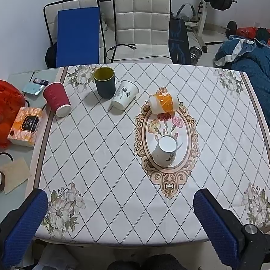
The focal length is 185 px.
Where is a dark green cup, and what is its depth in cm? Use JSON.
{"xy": [105, 81], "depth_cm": 59.6}
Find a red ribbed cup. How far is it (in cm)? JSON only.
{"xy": [56, 99], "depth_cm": 61.2}
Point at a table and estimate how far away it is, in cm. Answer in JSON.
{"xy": [106, 215], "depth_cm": 49.4}
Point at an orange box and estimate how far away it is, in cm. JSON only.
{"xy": [26, 125], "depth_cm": 58.7}
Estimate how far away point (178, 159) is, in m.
0.561
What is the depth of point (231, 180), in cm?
51.2
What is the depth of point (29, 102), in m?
0.709
